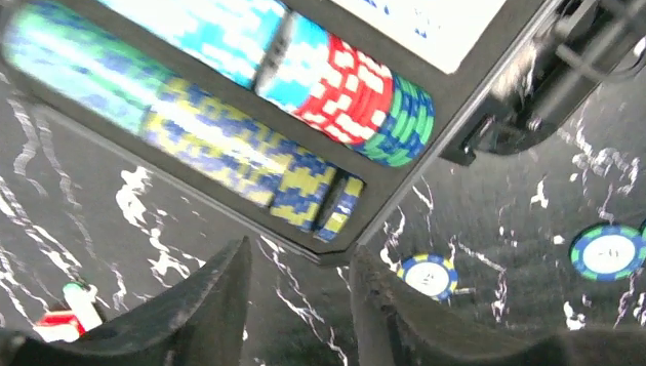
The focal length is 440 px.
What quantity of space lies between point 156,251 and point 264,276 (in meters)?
0.082

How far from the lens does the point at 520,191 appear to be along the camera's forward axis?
26.7 centimetres

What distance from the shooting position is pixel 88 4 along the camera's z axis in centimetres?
19.4

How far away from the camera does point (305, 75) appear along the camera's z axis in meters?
0.183

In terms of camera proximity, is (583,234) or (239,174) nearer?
(239,174)

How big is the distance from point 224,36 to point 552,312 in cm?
27.5

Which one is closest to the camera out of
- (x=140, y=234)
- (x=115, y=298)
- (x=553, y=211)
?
(x=553, y=211)

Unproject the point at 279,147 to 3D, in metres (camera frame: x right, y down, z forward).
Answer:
(-0.021, -0.017, 0.208)

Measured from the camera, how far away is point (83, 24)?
19.5 centimetres

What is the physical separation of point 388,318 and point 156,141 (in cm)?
15.9

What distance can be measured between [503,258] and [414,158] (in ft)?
0.415

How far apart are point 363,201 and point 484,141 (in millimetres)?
64

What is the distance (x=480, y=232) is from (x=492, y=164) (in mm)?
47

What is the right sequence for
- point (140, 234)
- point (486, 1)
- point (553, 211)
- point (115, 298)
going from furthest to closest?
point (115, 298) → point (140, 234) → point (553, 211) → point (486, 1)

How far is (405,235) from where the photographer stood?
0.290 meters

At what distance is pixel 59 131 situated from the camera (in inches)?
11.18

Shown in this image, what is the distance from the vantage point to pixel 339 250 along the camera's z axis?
240mm

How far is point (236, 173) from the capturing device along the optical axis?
20.6cm

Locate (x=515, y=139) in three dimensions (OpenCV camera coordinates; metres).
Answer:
(0.095, -0.021, 0.224)

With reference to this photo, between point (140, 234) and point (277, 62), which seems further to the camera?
point (140, 234)

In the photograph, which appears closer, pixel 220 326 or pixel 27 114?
pixel 220 326

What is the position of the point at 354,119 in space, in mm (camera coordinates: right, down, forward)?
(13, -27, 190)

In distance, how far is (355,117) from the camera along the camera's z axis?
19.0 centimetres
